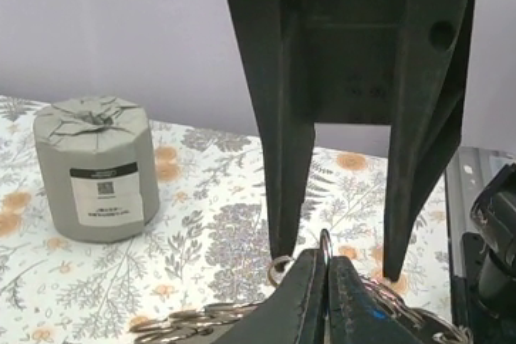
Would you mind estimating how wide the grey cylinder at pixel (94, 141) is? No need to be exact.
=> Around 10 cm.
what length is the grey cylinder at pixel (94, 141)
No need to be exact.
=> Around 15 cm.
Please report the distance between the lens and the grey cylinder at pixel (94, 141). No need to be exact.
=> Around 51 cm.
